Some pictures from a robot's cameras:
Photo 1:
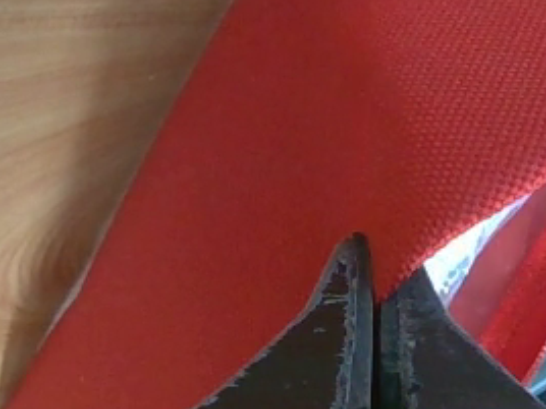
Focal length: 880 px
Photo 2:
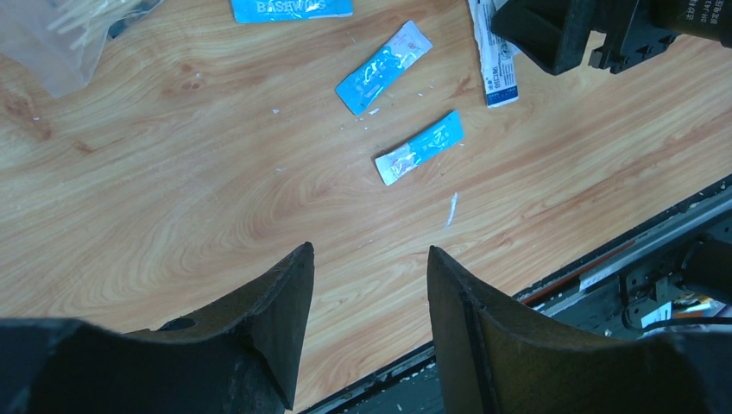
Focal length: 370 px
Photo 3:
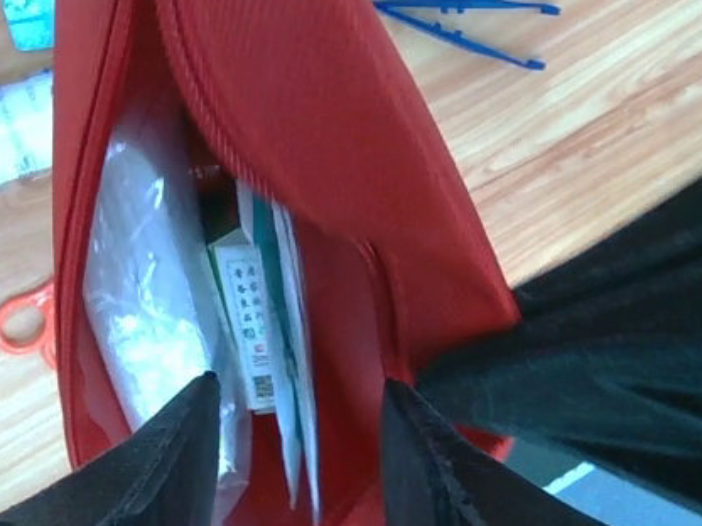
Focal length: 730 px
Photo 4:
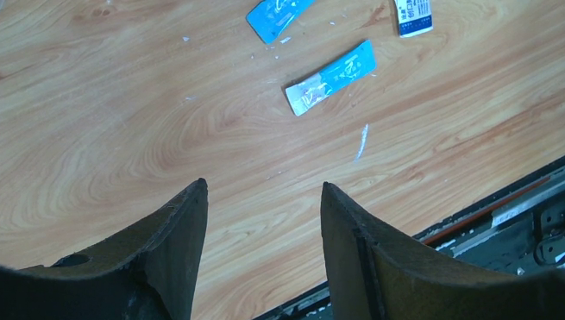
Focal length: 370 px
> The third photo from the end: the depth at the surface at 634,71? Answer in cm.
33.8 centimeters
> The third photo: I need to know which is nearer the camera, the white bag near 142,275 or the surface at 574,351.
the surface at 574,351
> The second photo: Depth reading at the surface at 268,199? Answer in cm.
26.6 centimeters
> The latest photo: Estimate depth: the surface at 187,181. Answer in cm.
27.4 centimeters
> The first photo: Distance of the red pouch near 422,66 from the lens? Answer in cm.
14.4 centimeters
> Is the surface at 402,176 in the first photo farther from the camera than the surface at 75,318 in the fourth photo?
yes
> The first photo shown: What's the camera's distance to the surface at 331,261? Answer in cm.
13.2 centimeters
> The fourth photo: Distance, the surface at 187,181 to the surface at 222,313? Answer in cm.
12.4 centimeters
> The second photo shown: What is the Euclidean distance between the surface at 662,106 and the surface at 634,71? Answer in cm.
5.5 centimeters
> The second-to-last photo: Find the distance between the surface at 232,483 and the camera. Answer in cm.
17.3 centimeters
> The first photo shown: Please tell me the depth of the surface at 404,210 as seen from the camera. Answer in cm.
13.3 centimeters
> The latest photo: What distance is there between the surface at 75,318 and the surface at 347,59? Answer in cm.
26.2 centimeters
